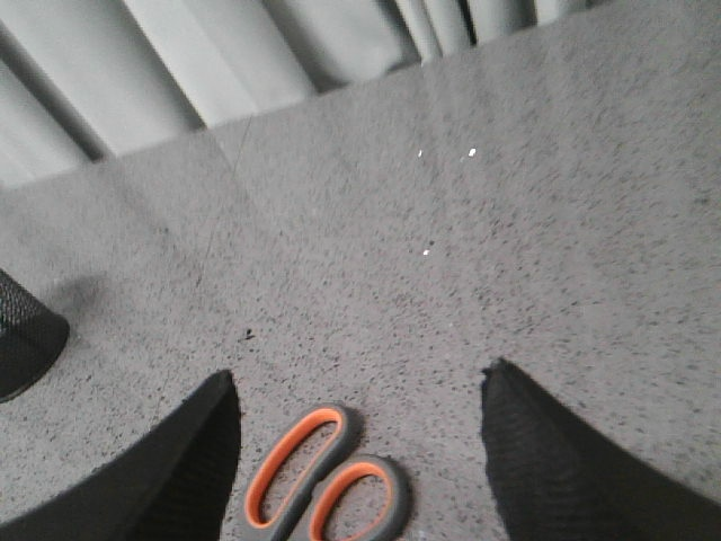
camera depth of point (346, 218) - 41 cm
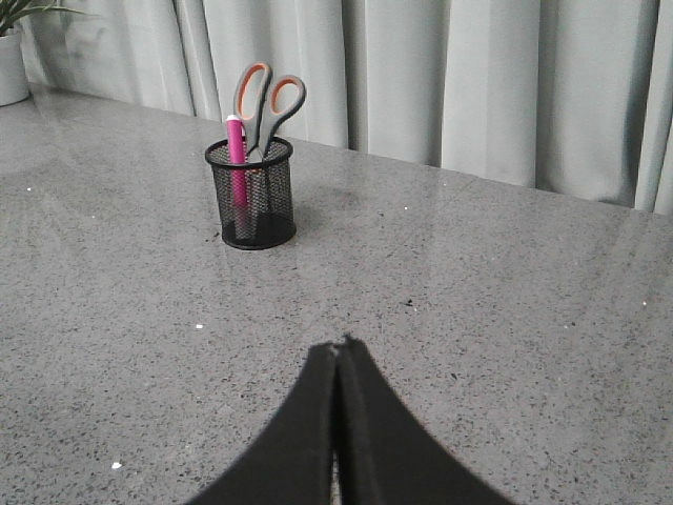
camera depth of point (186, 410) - 36 cm
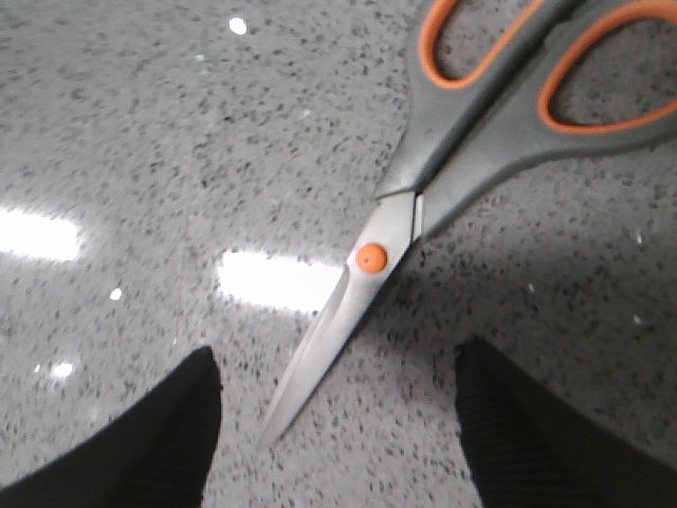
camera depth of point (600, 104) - 15 cm
